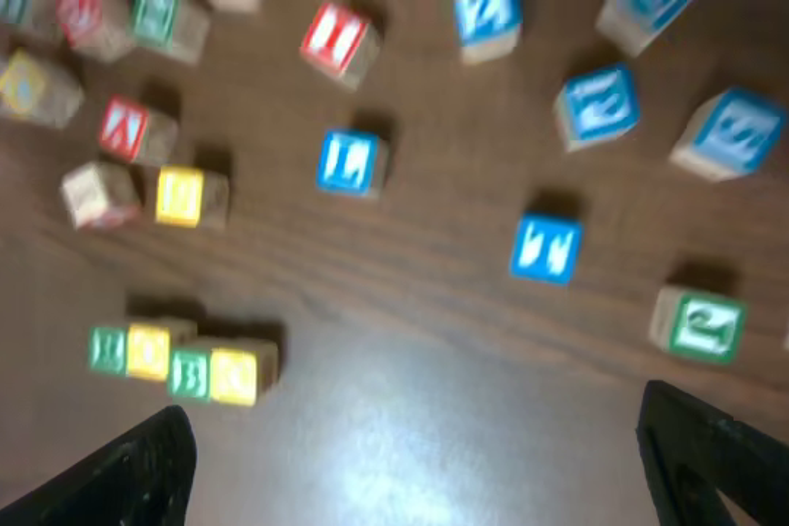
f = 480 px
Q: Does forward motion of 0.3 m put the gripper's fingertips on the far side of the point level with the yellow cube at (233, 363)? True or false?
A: True
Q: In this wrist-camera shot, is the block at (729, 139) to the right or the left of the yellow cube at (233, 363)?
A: Right
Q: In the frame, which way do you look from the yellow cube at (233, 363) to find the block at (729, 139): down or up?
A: Up
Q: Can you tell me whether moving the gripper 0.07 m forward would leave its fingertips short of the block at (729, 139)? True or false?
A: True
